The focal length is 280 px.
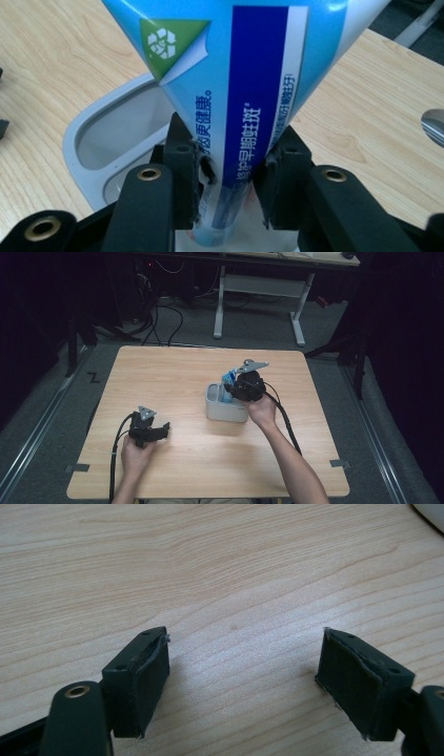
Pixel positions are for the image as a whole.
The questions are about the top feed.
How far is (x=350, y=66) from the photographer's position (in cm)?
32.3

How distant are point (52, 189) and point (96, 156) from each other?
0.12 meters

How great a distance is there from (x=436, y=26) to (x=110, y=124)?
1786 millimetres

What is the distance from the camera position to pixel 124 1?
0.06 m

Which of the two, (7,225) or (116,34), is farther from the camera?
(116,34)

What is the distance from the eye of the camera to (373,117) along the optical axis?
28.9 centimetres

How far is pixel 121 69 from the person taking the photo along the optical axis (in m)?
0.29

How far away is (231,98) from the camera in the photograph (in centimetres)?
7.0

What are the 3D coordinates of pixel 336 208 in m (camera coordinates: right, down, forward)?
(0.024, 0.018, 0.062)

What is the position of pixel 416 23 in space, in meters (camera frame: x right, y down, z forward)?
(0.931, -0.499, 1.410)

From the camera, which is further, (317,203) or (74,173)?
(74,173)

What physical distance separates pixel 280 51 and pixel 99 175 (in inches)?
3.86

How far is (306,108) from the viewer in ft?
0.95

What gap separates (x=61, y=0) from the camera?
347mm

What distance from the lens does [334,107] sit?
0.957 feet

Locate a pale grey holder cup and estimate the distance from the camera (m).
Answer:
[90, 153], 0.137 m

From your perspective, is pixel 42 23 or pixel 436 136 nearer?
pixel 436 136

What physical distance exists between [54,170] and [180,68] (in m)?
0.22
